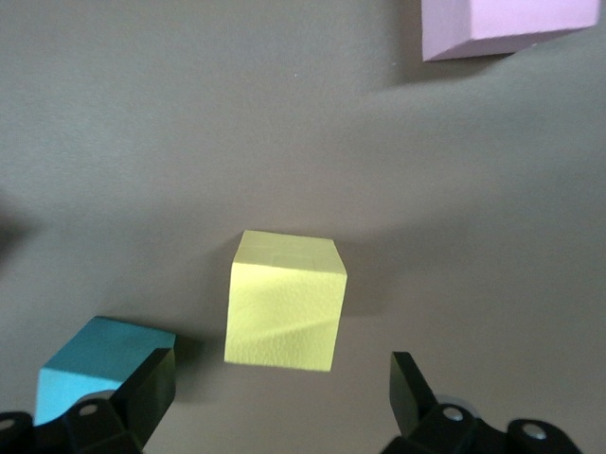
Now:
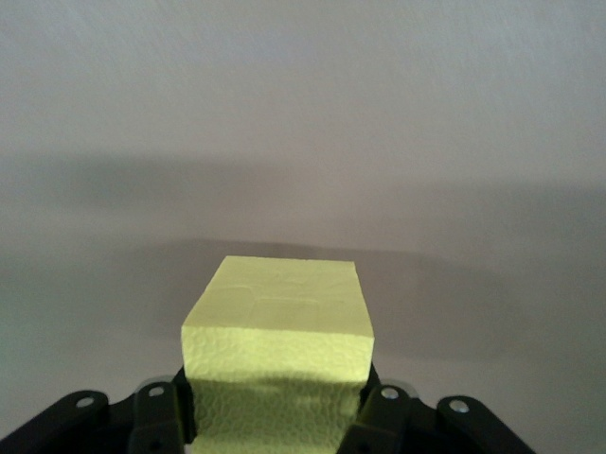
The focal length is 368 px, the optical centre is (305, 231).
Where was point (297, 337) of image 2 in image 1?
moved
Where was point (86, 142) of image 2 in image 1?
[331, 416]
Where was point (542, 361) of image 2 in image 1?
out of view
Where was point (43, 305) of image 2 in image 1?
out of view
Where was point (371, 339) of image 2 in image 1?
moved
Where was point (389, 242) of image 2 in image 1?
[559, 409]
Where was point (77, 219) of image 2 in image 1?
out of view
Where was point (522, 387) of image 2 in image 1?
out of view
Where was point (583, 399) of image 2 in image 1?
out of view
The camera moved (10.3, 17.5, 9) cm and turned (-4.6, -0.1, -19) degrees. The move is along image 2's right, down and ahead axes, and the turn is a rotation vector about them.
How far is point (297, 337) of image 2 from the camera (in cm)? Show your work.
Match in image 1: it moved, so can't triangulate
Estimated depth ≈ 11.7 cm
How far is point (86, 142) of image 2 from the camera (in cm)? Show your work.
Match in image 1: (331, 416)
Lens distortion: small
With the camera's turn undone = (331, 416) rotated by (4.6, 0.1, 19) degrees = (276, 379)
Disparity in y = 379 - 142 = 237 px
Pixels from centre = 379 - 231 = 148 px
Depth = (focal length · move down - pixels from centre · move ahead) / disparity = (368 · 17.5 - 148 · 9) / 237 = (6440 - 1332) / 237 = 5108 / 237 = 21.6 cm
